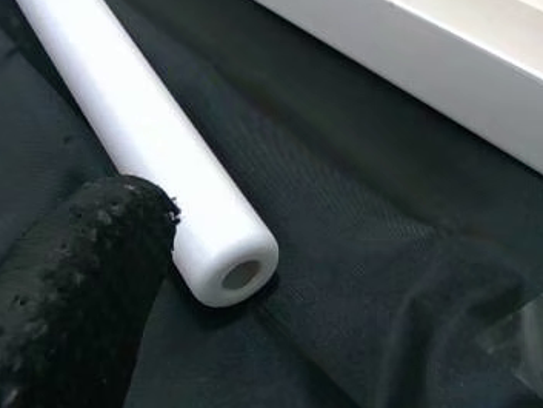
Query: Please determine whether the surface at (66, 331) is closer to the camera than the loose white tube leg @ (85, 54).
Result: yes
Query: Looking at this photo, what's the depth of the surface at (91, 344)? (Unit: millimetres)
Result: Depth: 73 mm.
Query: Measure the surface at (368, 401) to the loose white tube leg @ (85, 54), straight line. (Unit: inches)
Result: My estimate is 6 in.
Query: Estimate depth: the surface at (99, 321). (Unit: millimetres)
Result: 74 mm.
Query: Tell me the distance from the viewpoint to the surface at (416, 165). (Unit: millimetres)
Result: I'd say 219 mm.
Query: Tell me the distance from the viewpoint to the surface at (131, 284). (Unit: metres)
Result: Approximately 0.08 m.
